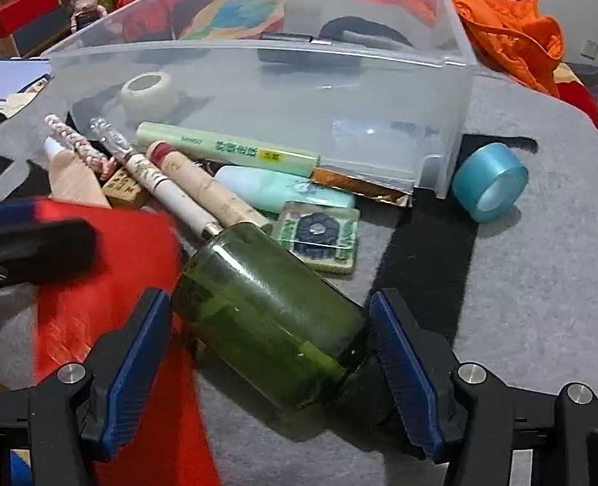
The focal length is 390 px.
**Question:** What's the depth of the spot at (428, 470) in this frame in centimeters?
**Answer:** 10.9

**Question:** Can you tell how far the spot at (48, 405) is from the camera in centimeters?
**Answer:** 6.1

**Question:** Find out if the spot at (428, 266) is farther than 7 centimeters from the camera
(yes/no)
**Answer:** yes

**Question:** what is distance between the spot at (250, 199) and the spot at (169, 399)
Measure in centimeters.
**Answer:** 10.3

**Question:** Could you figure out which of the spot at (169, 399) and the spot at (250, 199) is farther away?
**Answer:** spot at (250, 199)

